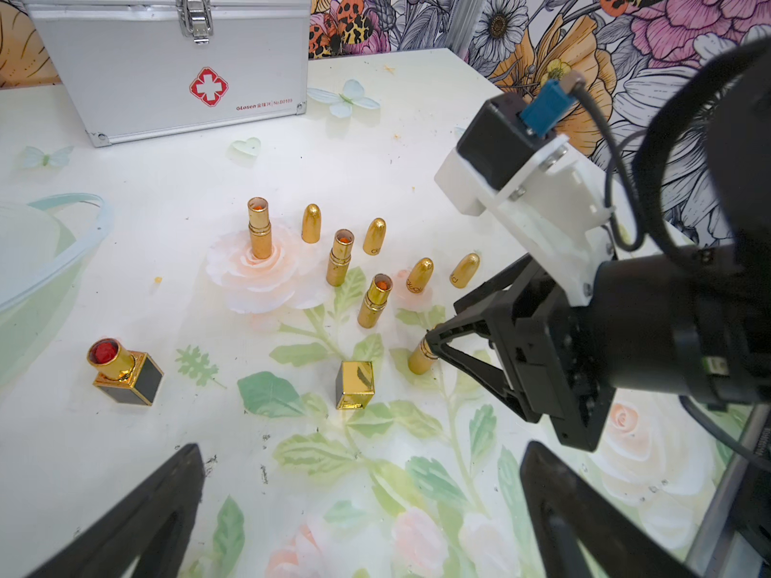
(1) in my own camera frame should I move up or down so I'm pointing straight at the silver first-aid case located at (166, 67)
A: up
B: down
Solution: A
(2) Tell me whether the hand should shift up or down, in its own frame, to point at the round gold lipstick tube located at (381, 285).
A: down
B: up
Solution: A
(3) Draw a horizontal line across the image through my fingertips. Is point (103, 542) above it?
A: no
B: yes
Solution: A
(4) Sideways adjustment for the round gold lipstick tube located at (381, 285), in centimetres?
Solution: right: 1.2 cm
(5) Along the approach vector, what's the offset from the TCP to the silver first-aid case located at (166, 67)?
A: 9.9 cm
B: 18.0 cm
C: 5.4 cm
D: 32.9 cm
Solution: D
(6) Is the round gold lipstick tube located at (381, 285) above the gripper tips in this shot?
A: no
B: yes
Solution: B
